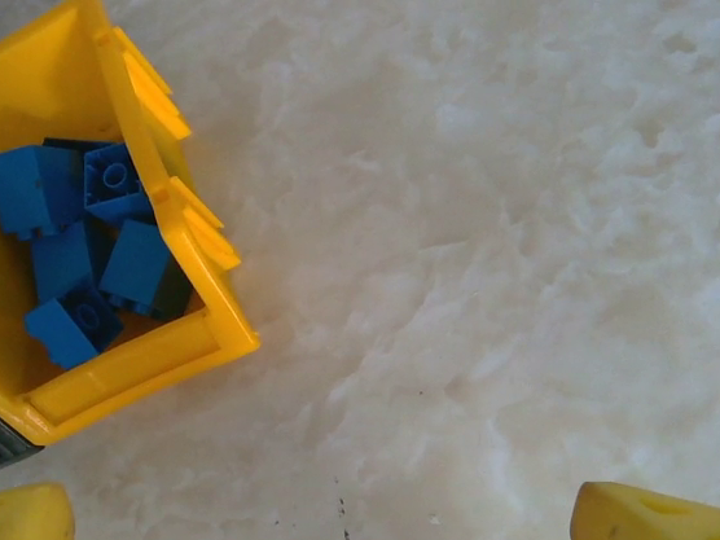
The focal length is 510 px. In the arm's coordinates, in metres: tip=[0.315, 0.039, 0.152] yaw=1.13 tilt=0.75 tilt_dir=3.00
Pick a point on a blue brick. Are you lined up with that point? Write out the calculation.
Blue brick: at (36, 180)
Going straight down, the gripper lands at: (408, 473)
Error right in the picture ≈ -0.164 m
Error up in the picture ≈ 0.137 m
Picture right, in the arm's axes = (cos(yaw), sin(yaw)) = (cos(1.13), sin(1.13)) = (0.427, 0.904)
Picture up, in the arm's axes = (-sin(yaw), cos(yaw)) = (-0.904, 0.427)
Move = error right · picture right + error up · picture up = -0.164 · (0.427, 0.904) + 0.137 · (-0.904, 0.427) = (-0.194, -0.090) m
New position = tip + move = (0.315, 0.039) + (-0.194, -0.090) = (0.121, -0.051) m
Distance to move = √((-0.194)² + (-0.090)²) = 0.214 m
Lined up (within 0.02 m)? 0.214 ≥ 0.02, so no
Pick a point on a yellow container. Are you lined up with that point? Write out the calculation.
Yellow container: at (67, 77)
Going straight down, the gripper lands at: (408, 473)
Error right in the picture ≈ -0.159 m
Error up in the picture ≈ 0.198 m
Picture right, in the arm's axes = (cos(yaw), sin(yaw)) = (cos(1.13), sin(1.13)) = (0.427, 0.904)
Picture up, in the arm's axes = (-sin(yaw), cos(yaw)) = (-0.904, 0.427)
Move = error right · picture right + error up · picture up = -0.159 · (0.427, 0.904) + 0.198 · (-0.904, 0.427) = (-0.247, -0.059) m
New position = tip + move = (0.315, 0.039) + (-0.247, -0.059) = (0.068, -0.020) m
Distance to move = √((-0.247)² + (-0.059)²) = 0.254 m
Lined up (within 0.02 m)? 0.254 ≥ 0.02, so no
